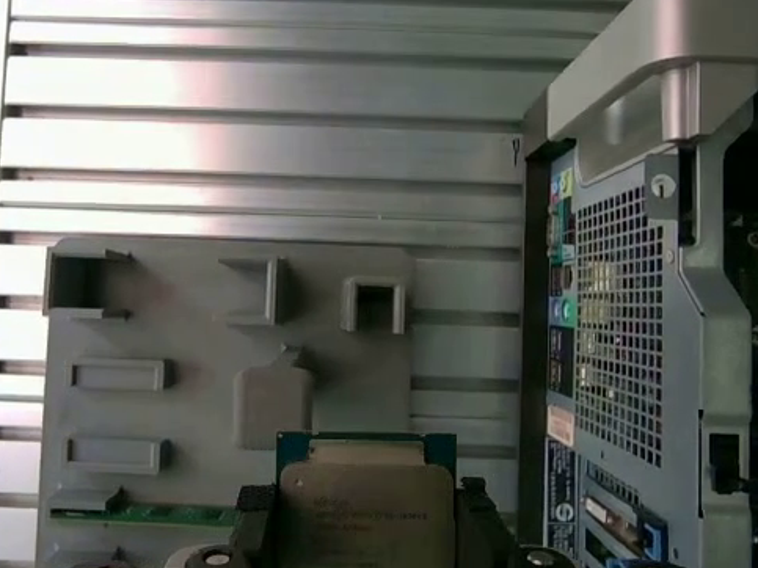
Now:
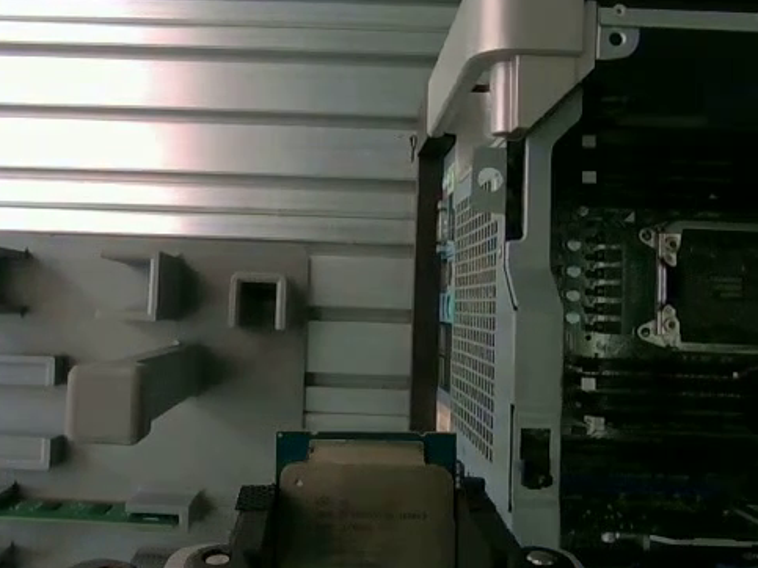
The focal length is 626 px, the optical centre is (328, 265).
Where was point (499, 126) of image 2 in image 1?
[674, 133]
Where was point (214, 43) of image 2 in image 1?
[311, 45]
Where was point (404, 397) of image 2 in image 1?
[511, 400]
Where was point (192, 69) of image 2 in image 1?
[290, 72]
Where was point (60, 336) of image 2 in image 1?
[165, 340]
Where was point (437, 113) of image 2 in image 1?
[569, 118]
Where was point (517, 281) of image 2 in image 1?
[697, 287]
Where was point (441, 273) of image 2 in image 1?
[551, 277]
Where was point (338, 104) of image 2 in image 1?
[440, 107]
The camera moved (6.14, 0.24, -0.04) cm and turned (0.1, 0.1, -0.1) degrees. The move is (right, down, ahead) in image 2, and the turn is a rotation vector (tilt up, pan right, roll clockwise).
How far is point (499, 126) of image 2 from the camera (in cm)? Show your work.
Match in image 1: (674, 133)
Lens distortion: small
Without the rotation = (674, 133) rotated by (-0.1, -0.1, 0.1) degrees = (673, 135)
Disparity in x = 673 − 499 = 174 px
Pixels from centre = 673 − 328 = 345 px
Depth = (focal length × move right − pixels from centre × move ahead) / disparity = (626 × 6.14 − 345 × (-0.04)) / 174 = (3843.64 − (-13.8)) / 174 = 3857.44 / 174 = 22.2 cm
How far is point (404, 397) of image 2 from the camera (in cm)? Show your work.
Match in image 1: (511, 400)
Lens distortion: small
Without the rotation = (511, 400) rotated by (-0.1, -0.1, 0.1) degrees = (510, 401)
Disparity in x = 510 − 404 = 106 px
Pixels from centre = 510 − 328 = 182 px
Depth = (focal length × move right − pixels from centre × move ahead) / disparity = (626 × 6.14 − 182 × (-0.04)) / 106 = (3843.64 − (-7.28)) / 106 = 3850.92 / 106 = 36.3 cm
